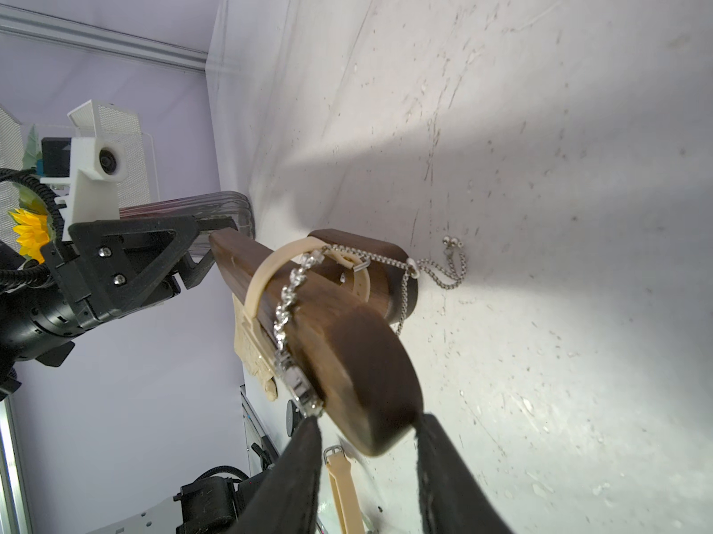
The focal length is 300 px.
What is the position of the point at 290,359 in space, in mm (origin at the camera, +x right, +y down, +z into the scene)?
(-24, 32, 112)

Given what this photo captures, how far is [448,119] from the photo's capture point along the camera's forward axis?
148mm

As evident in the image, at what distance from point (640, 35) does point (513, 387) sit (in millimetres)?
128

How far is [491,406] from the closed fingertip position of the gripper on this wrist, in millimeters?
84

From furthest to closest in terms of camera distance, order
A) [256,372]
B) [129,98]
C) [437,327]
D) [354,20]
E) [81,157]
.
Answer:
1. [129,98]
2. [256,372]
3. [81,157]
4. [354,20]
5. [437,327]

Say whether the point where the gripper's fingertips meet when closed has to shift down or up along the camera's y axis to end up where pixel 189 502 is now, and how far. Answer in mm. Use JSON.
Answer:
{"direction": "down", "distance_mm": 256}

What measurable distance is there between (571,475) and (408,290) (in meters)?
0.104

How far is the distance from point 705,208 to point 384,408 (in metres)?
0.104

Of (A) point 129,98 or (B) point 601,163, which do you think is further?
(A) point 129,98

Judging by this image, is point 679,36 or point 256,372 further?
point 256,372

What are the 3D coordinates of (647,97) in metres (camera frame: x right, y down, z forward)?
(0.088, -0.048, 0.087)

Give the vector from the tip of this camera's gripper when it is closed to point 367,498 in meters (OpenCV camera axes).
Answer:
(0.006, 0.141, 0.172)

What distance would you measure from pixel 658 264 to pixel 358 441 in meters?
0.106

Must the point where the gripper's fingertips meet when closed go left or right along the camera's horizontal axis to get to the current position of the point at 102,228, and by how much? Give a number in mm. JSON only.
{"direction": "left", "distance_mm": 186}

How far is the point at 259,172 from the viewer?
41.8cm

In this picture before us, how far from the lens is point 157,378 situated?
0.671 meters

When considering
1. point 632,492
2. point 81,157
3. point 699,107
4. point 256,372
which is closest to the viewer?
point 699,107

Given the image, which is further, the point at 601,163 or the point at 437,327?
the point at 437,327

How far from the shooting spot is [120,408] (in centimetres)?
63.9

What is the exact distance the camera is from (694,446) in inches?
3.50

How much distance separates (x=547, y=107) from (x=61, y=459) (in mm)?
891

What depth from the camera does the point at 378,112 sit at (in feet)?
0.628

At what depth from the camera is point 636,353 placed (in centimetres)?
9.8

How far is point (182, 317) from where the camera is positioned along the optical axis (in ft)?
2.265

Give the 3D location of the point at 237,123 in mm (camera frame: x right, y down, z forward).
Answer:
(-193, -219, 491)

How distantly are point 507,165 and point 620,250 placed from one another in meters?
0.051

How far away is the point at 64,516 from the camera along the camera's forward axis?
1.972ft
